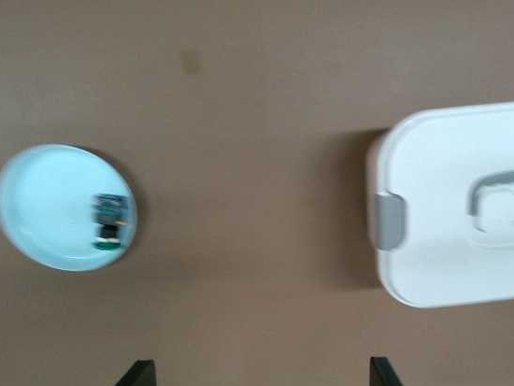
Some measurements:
Q: In the tool frame, what's the up-or-down component of the offset to the box at (x=480, y=201) from the tool axis?
A: Up: 7.1 cm
Q: How far to the left or right of where the gripper is pointing is the box at (x=480, y=201)?
A: Right: 23.4 cm
Q: After a 10 cm push forward along its pointing axis, is the end effector still shy of the box at (x=480, y=201)? (yes/no)
A: Yes
